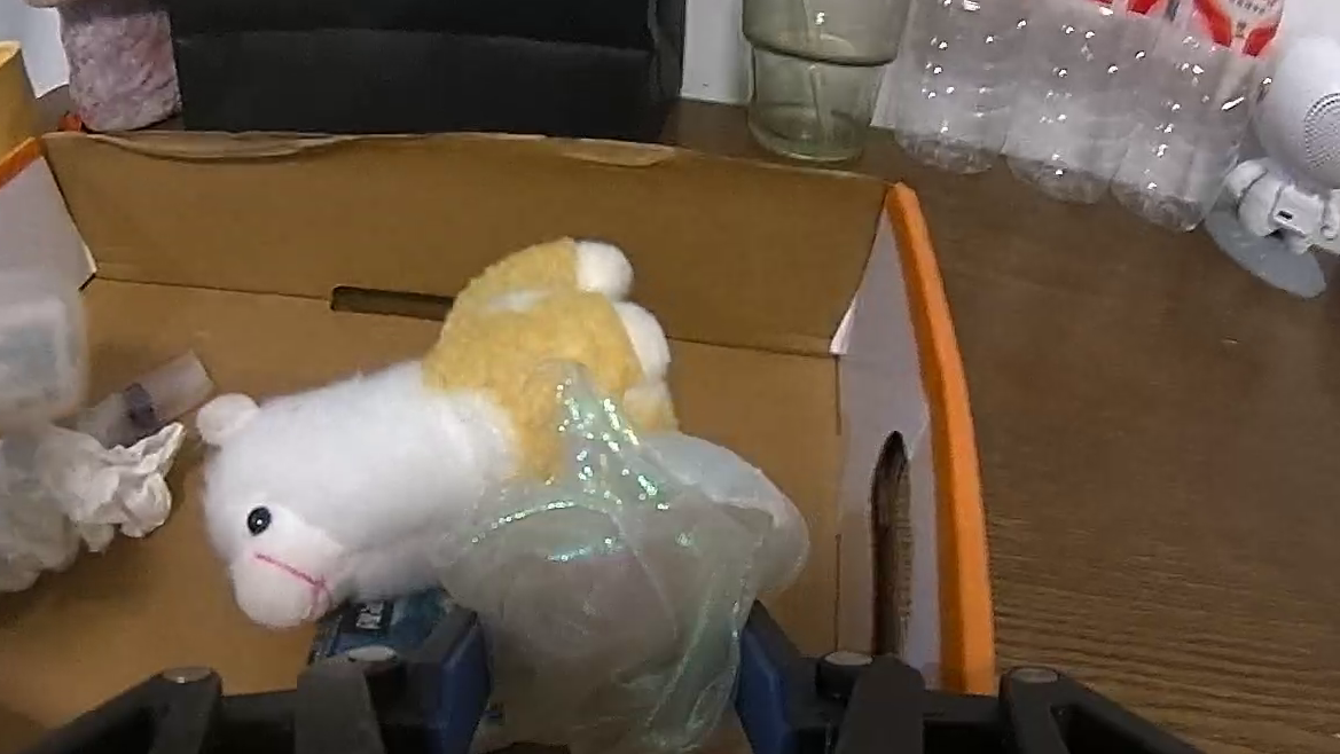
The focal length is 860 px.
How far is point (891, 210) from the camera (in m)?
0.236
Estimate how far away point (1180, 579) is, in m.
0.224
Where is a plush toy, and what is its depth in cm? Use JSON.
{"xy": [337, 489], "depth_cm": 18.1}
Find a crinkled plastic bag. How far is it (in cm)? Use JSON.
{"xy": [618, 576], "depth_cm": 12.7}
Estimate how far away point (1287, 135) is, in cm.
31.7
